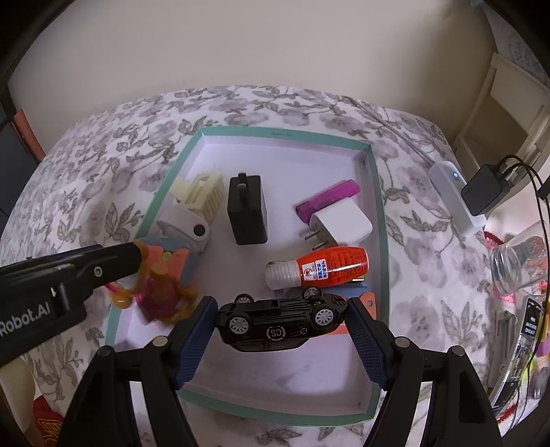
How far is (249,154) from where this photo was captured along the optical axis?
25.8 cm

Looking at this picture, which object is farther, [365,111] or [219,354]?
[365,111]

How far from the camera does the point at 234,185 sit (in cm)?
16.6

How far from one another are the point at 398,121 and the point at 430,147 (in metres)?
0.09

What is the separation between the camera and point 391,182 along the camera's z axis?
0.24 metres

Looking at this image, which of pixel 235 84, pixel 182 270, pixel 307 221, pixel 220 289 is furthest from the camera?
pixel 235 84

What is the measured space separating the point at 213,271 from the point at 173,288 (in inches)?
1.97

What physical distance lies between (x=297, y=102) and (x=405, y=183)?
9.61 inches

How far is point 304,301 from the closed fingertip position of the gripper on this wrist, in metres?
0.02

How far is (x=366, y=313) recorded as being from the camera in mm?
94

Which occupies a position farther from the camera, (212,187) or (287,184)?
(287,184)

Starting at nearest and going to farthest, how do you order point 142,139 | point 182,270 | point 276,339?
point 276,339, point 182,270, point 142,139

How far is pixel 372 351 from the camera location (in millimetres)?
73

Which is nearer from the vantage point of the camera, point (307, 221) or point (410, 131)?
point (307, 221)

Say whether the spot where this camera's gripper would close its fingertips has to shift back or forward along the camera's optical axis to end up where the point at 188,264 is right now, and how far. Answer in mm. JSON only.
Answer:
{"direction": "forward", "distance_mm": 23}

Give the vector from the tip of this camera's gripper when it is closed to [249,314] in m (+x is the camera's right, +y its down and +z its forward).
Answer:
(-0.017, 0.001, -0.024)

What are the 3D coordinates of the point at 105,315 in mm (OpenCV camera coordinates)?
(-190, 81, 163)

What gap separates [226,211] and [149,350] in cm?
17.0

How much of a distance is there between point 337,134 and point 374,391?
0.33 meters

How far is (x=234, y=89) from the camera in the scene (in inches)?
14.53

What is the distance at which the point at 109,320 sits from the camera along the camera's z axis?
135 millimetres

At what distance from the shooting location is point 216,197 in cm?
20.6

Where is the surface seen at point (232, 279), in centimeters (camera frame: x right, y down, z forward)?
(-4.1, 3.3, 18.5)

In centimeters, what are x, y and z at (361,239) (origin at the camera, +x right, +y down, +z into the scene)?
(7.6, -0.3, 18.4)

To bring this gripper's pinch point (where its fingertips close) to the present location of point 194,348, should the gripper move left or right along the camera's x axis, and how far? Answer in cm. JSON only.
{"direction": "left", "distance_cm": 3.8}

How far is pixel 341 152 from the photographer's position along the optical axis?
25.3 cm

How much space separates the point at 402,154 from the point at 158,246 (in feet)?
1.14
